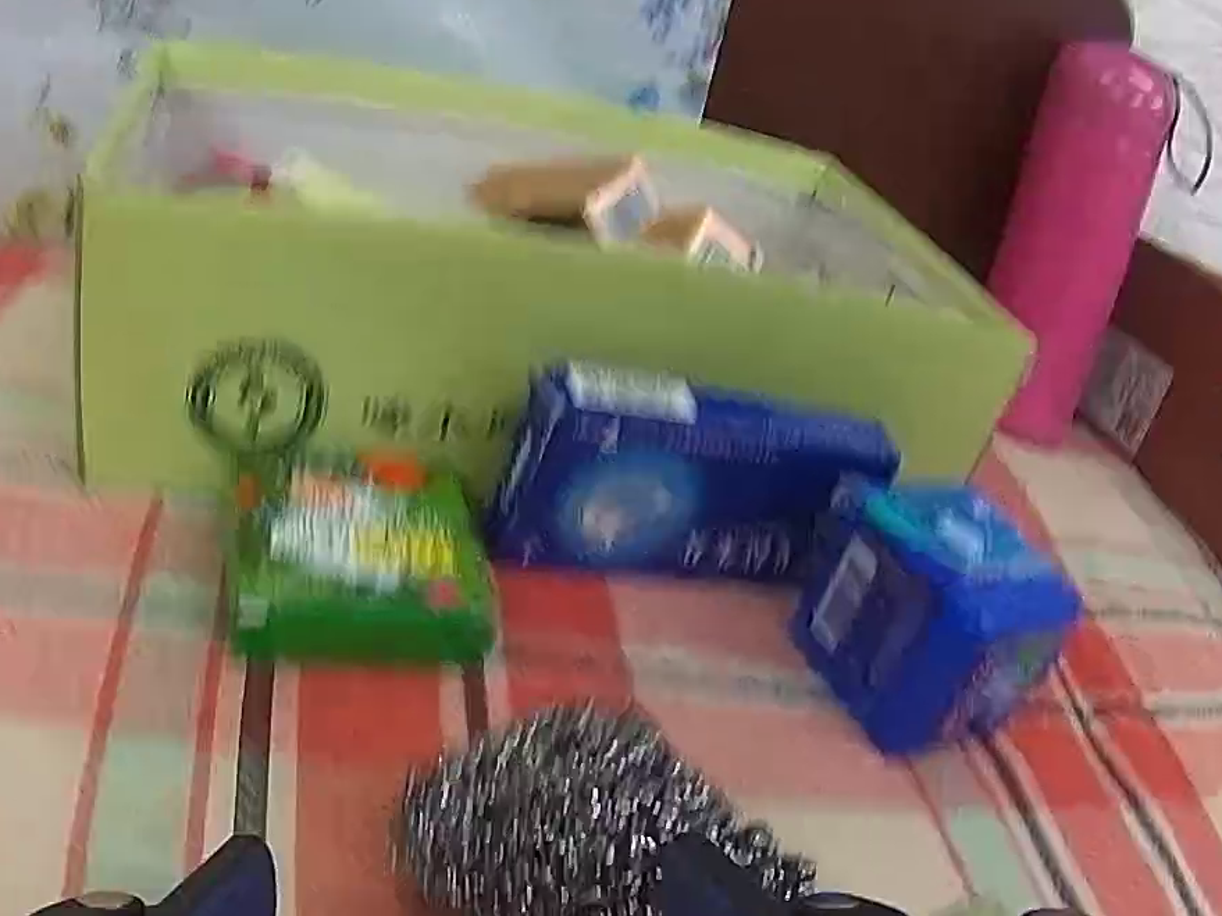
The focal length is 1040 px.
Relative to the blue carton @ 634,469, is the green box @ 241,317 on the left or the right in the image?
Left
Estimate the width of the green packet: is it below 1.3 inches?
No
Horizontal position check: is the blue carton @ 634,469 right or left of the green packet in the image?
Right
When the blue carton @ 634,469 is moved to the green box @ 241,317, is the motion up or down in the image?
Up
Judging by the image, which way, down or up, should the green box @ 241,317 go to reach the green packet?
Down
